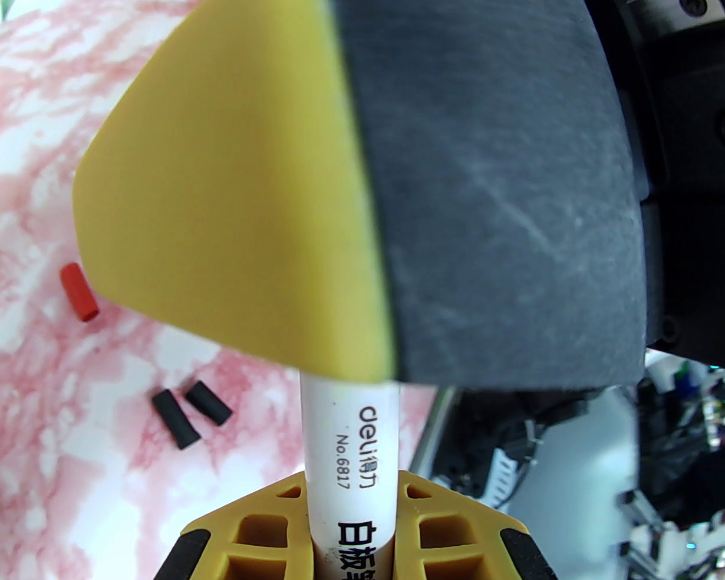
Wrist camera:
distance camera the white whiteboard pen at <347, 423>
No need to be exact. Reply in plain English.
Around 0.05 m.
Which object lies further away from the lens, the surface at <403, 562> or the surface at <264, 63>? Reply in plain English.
That would be the surface at <403, 562>.
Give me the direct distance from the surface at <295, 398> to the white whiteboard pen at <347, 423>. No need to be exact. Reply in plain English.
Close to 0.24 m.
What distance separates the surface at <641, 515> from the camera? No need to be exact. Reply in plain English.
Maybe 0.52 m.
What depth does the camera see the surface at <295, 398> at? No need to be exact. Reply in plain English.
0.28 m from the camera.
